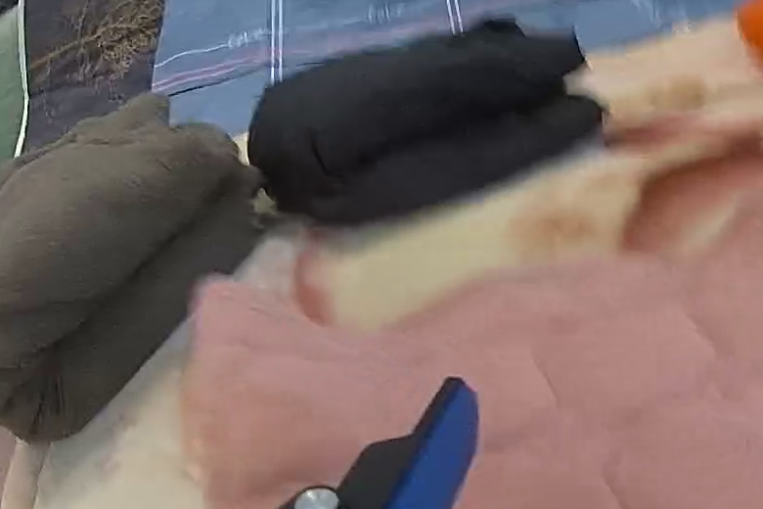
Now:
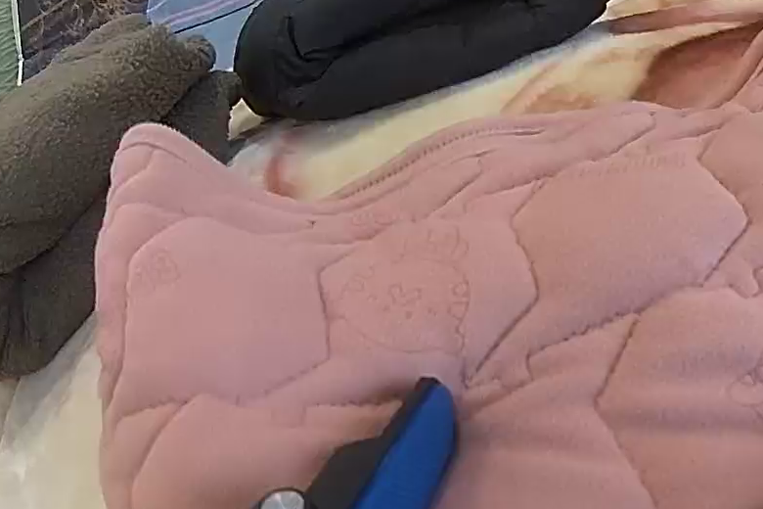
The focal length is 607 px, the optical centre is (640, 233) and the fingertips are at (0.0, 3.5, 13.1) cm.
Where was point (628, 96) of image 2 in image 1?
[622, 226]
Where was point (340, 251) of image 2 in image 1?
[389, 374]
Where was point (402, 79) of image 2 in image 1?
[415, 189]
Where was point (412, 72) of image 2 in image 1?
[424, 183]
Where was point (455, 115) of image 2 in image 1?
[467, 234]
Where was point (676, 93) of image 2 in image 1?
[664, 225]
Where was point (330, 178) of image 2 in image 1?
[356, 289]
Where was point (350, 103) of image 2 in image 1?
[367, 210]
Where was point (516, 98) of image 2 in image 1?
[520, 217]
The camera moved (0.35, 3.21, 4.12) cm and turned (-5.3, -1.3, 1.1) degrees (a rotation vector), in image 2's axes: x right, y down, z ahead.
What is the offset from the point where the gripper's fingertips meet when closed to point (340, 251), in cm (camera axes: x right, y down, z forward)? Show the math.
In image 1: (389, 374)
Lens distortion: too large to triangulate
Depth by eye ≈ 13.9 cm
Right of the camera ≈ -7.5 cm
Down from the camera ≈ 0.4 cm
From the fingertips = (right, down, depth) - fingertips = (-7.5, 0.4, 13.9) - (0.0, 3.5, 13.1) = (-7.5, -3.1, 0.8) cm
If I closed now, would that point be between the fingertips? no
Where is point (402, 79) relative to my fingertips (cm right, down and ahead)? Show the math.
In image 1: (415, 189)
Lens distortion: too large to triangulate
Depth by eye ≈ 31.8 cm
Right of the camera ≈ -13.6 cm
Down from the camera ≈ -8.7 cm
From the fingertips = (right, down, depth) - fingertips = (-13.6, -8.7, 31.8) - (0.0, 3.5, 13.1) = (-13.6, -12.2, 18.7) cm
If I closed now, would that point be between the fingertips? no
